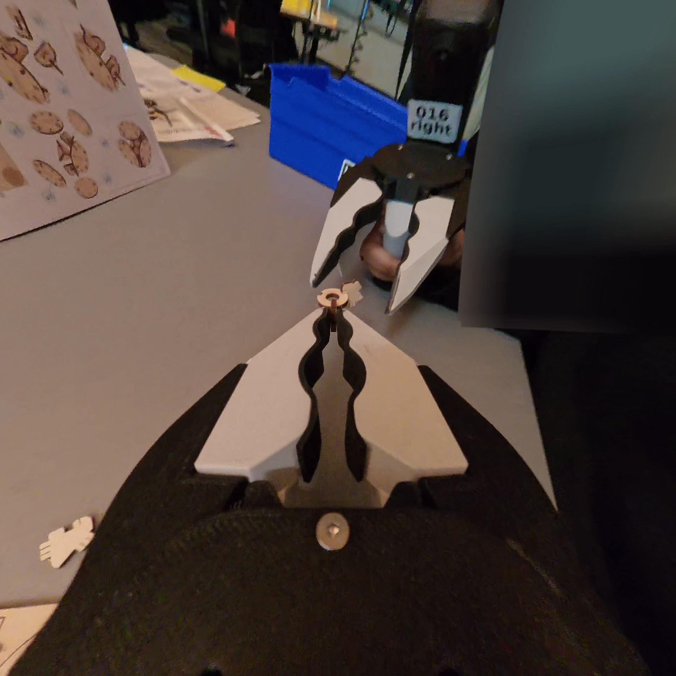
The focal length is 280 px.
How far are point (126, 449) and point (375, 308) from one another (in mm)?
223

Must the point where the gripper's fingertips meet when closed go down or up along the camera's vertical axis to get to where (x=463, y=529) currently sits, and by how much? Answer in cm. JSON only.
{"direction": "down", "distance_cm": 4.8}

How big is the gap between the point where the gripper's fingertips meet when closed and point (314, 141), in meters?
0.353

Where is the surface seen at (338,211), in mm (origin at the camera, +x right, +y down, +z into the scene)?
(1, -89, 199)

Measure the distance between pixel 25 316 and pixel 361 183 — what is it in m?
0.234

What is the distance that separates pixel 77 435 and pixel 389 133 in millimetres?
420

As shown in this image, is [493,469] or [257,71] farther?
[257,71]

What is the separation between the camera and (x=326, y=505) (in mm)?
162

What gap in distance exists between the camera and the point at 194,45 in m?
1.728

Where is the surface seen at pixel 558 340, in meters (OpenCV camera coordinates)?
(0.226, 0.002, 0.290)

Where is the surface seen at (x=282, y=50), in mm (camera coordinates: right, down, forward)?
(-594, -3097, 3059)

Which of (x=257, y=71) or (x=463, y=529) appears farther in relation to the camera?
(x=257, y=71)

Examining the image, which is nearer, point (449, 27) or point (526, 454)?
point (449, 27)

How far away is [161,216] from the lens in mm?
267

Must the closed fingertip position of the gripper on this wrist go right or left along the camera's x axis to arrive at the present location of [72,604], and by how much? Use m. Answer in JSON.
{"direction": "left", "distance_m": 0.042}

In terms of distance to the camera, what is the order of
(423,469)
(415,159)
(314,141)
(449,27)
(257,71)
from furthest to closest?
(257,71) > (314,141) > (415,159) > (449,27) > (423,469)

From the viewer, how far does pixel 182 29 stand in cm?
172.2

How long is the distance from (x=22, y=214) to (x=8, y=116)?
0.198 feet

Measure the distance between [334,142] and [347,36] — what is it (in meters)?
5.939

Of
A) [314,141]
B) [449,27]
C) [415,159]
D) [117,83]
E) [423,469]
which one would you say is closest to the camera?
[423,469]

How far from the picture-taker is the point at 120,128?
25.6cm

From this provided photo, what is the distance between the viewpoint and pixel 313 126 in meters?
0.379

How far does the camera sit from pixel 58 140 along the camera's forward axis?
0.214 m

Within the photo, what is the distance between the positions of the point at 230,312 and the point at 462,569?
0.214 meters

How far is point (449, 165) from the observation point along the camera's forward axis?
217 mm

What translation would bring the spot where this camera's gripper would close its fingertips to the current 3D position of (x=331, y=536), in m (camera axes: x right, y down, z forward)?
(-0.001, 0.051, -0.100)

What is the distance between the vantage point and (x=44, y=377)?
0.154 meters
